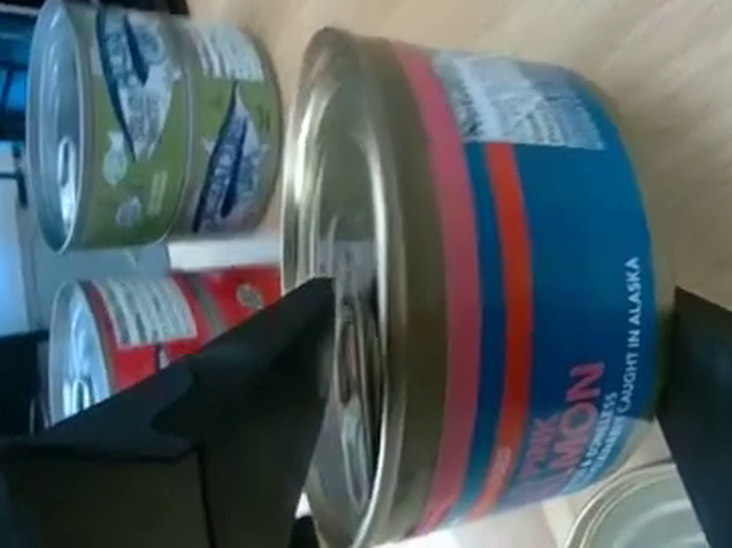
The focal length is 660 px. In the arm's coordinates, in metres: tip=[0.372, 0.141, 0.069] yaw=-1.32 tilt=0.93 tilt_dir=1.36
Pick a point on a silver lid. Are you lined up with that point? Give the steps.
Silver lid: at (338, 257)
Spot straight below the gripper: (616, 286)
Error right in the picture ~ -0.015 m
Error up in the picture ~ 0.008 m
Picture right, in the arm's axes = (cos(yaw), sin(yaw)) = (cos(-1.32), sin(-1.32)) = (0.248, -0.969)
Picture up, in the arm's axes = (-sin(yaw), cos(yaw)) = (0.969, 0.248)
Move = error right * picture right + error up * picture up = -0.015 * (0.248, -0.969) + 0.008 * (0.969, 0.248) = (0.004, 0.017) m
Goal = tip + move = (0.372, 0.141) + (0.004, 0.017) = (0.376, 0.158) m
Distance to move = sqrt(0.004**2 + 0.017**2) = 0.017 m
Lined up (within 0.02 m)? 0.017 < 0.02, so yes
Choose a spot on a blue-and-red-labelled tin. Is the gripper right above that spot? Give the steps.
Blue-and-red-labelled tin: at (488, 286)
Spot straight below the gripper: (616, 286)
Error right in the picture ~ 0.019 m (measured parallel to the ground, though from here the point appears left of the landing spot)
Error up in the picture ~ 0.006 m
Picture right, in the arm's axes = (cos(yaw), sin(yaw)) = (cos(-1.32), sin(-1.32)) = (0.248, -0.969)
Picture up, in the arm's axes = (-sin(yaw), cos(yaw)) = (0.969, 0.248)
Move = error right * picture right + error up * picture up = 0.019 * (0.248, -0.969) + 0.006 * (0.969, 0.248) = (0.011, -0.017) m
Goal = tip + move = (0.372, 0.141) + (0.011, -0.017) = (0.383, 0.124) m
Distance to move = sqrt(0.011**2 + (-0.017)**2) = 0.02025 m
Lined up (within 0.02 m)? 0.02025 >= 0.02, so no
